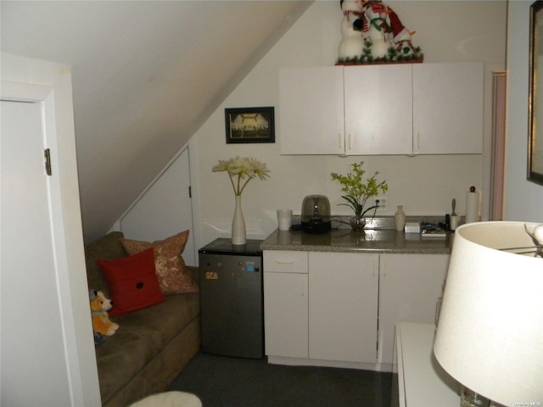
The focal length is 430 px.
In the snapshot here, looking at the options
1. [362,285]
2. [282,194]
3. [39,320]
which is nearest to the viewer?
[39,320]

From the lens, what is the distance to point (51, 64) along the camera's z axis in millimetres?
1558

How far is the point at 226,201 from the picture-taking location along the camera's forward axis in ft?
12.3

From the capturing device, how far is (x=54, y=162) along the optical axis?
162cm

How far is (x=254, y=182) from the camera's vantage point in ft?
12.0

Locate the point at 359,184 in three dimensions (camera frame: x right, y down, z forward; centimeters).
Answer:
(68, -15, 334)

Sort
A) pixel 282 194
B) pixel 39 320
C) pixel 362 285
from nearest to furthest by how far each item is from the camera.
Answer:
1. pixel 39 320
2. pixel 362 285
3. pixel 282 194

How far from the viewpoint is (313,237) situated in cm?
321

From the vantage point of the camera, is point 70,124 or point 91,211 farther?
point 91,211

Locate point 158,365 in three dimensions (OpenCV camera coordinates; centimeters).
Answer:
(-71, 102, 271)

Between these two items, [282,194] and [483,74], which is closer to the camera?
[483,74]

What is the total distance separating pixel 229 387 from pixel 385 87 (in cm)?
232

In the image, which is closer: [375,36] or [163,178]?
[375,36]

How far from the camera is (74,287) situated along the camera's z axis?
5.70ft

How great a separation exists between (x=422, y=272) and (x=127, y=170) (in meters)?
2.13

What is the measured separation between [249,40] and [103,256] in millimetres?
1858

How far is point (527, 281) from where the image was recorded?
31.3 inches

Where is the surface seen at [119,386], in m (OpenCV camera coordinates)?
(-0.80, 0.96, 2.29)

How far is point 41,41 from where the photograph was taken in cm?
143

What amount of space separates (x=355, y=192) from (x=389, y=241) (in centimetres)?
51

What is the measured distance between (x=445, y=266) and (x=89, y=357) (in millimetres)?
2170

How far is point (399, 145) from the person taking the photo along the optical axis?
10.2 ft

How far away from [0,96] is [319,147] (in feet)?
7.20
